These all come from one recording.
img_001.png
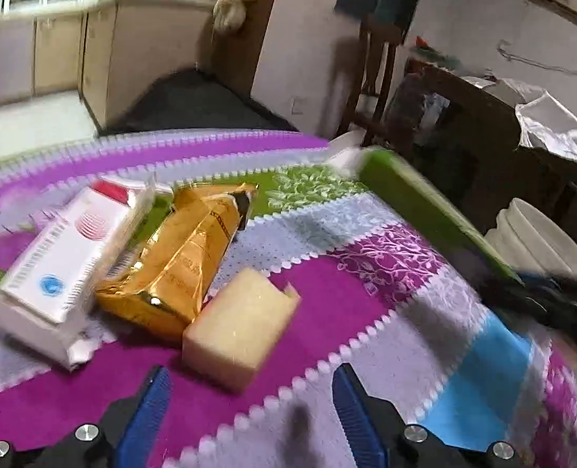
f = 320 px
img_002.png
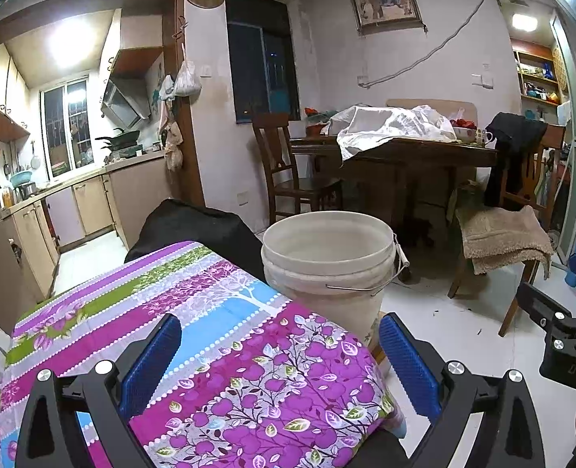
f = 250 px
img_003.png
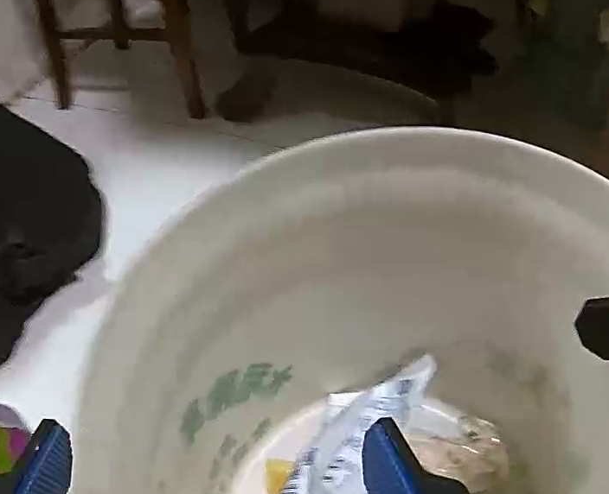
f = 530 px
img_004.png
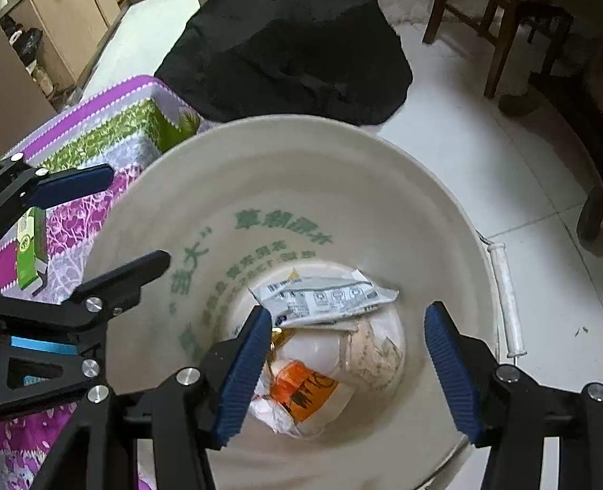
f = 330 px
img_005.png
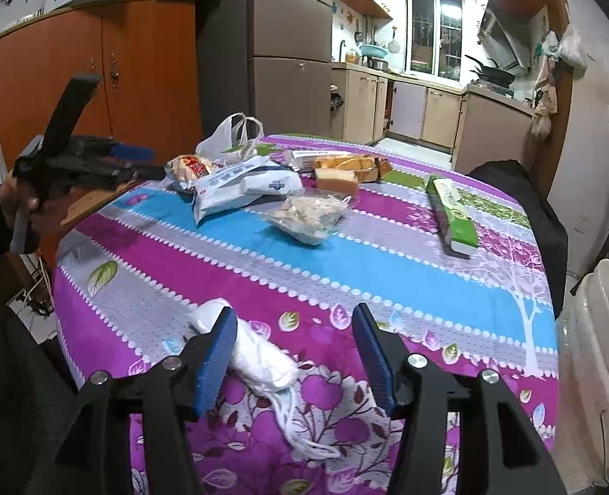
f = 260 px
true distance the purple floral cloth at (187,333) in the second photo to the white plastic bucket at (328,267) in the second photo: 22.8 centimeters
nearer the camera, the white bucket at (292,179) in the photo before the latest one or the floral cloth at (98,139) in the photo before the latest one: the white bucket
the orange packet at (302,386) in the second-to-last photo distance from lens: 30.5 centimeters
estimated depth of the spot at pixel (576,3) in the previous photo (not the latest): 29.8 centimeters
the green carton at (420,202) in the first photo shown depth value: 18.0 centimeters
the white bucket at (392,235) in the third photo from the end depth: 25.9 centimeters
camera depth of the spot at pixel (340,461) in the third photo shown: 26.8 centimeters
